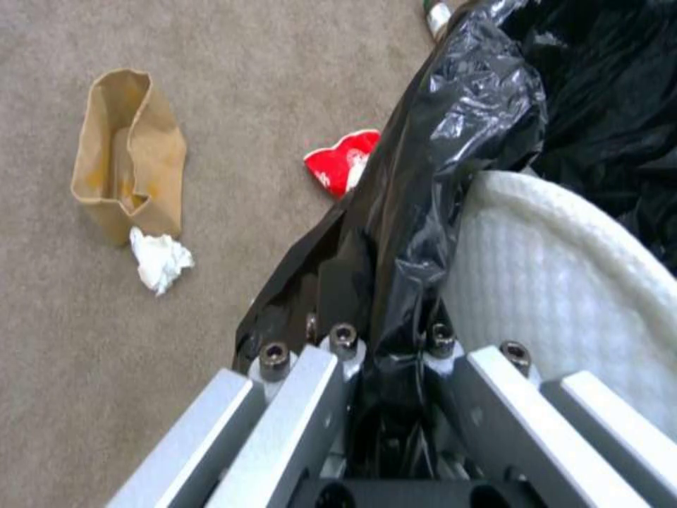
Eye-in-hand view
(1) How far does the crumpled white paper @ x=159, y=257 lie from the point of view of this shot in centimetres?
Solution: 41.5
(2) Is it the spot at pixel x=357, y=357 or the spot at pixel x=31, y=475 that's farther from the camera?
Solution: spot at pixel x=31, y=475
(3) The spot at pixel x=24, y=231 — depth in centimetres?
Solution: 40.8
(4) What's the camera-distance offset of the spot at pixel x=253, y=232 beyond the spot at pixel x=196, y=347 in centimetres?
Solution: 8.0
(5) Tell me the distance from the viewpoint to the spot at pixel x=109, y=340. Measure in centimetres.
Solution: 39.8
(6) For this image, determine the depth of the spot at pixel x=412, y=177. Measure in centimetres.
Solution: 10.6
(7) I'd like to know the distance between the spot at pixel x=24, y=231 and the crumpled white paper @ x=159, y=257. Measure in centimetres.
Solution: 15.9
